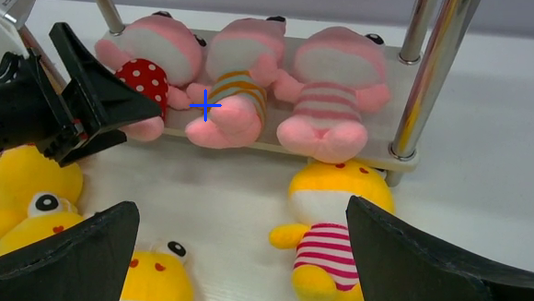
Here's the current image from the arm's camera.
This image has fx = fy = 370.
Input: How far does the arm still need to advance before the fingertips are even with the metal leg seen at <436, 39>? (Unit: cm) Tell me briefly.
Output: 17.3 cm or so.
